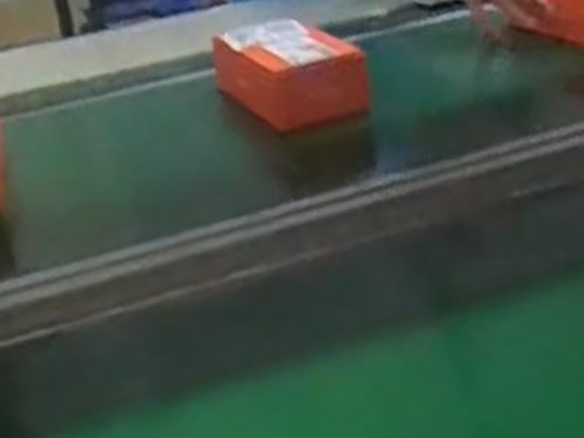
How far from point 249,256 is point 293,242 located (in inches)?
1.37

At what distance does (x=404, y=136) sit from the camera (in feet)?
4.099

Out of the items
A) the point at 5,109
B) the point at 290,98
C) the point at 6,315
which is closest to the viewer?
the point at 6,315

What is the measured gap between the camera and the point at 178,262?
82.9cm

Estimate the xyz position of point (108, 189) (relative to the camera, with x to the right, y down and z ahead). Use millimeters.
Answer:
(-205, -33, 1247)

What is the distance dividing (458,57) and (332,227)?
0.512 metres

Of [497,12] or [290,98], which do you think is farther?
[497,12]

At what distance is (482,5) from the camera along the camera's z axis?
1238 millimetres

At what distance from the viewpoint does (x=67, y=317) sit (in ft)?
2.616

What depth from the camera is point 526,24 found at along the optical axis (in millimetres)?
1188

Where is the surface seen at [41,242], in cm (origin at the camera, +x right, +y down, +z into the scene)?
(-27.9, 2.6, 124.5)

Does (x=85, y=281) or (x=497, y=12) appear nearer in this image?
(x=85, y=281)

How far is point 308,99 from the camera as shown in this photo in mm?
1047

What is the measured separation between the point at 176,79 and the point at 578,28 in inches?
17.46

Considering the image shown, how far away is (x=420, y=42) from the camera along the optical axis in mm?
1306

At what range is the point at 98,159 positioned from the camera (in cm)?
124.3

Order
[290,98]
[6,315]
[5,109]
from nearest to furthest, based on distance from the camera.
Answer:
[6,315] < [290,98] < [5,109]

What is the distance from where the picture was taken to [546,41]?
4.087 feet

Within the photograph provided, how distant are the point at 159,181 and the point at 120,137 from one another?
0.215 feet

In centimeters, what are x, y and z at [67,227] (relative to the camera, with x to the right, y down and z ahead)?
(-25.0, 1.0, 124.5)

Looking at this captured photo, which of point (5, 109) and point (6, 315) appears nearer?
point (6, 315)

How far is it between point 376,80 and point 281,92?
286 millimetres

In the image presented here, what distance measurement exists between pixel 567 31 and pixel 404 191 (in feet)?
1.402
